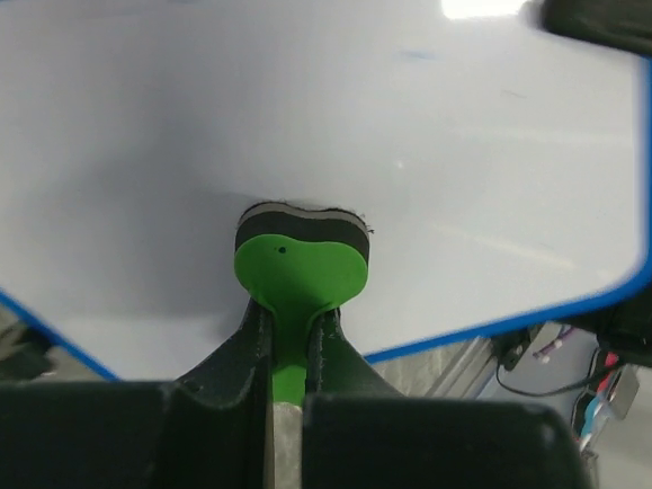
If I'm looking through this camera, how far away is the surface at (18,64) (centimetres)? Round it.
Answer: 10 cm
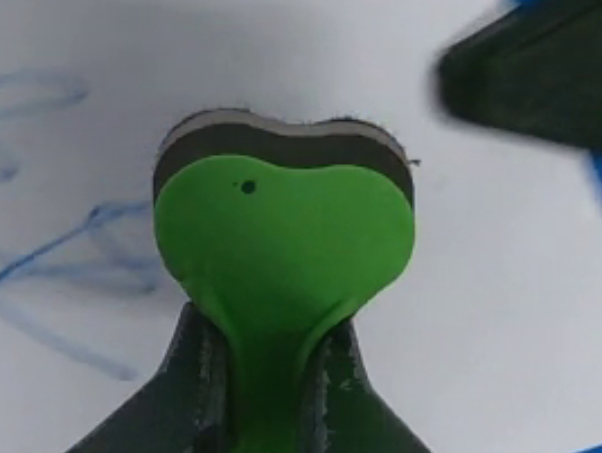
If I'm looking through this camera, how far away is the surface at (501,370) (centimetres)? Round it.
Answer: 21 cm
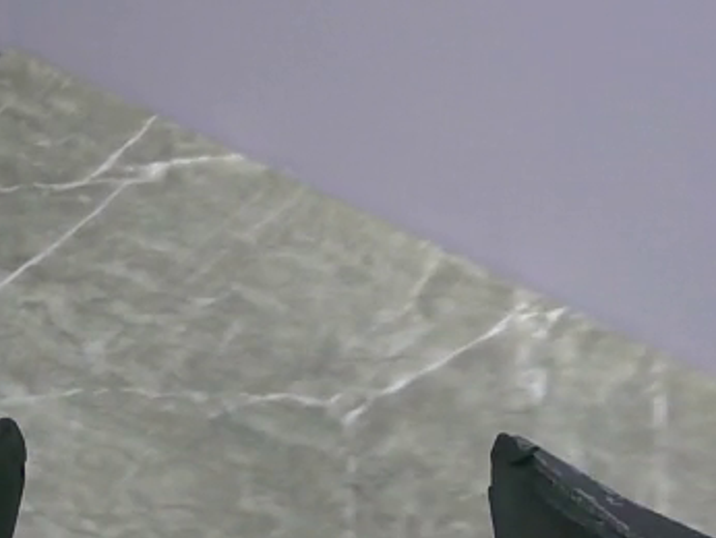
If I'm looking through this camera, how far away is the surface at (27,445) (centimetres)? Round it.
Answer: 44 cm
